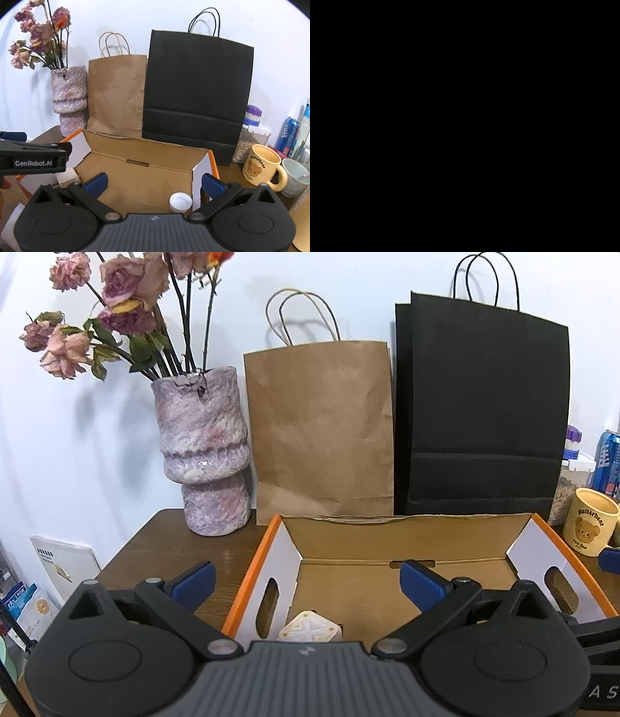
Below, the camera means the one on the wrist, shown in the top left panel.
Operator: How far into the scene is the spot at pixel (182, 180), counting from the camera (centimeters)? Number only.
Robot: 31.7
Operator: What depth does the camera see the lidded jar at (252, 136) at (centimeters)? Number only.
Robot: 33.2
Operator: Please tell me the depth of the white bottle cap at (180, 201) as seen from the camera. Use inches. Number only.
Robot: 9.5
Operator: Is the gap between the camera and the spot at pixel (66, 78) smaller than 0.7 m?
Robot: yes
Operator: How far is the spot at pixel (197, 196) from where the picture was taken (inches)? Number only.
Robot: 9.7
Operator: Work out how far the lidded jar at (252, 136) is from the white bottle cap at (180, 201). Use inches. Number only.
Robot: 10.5
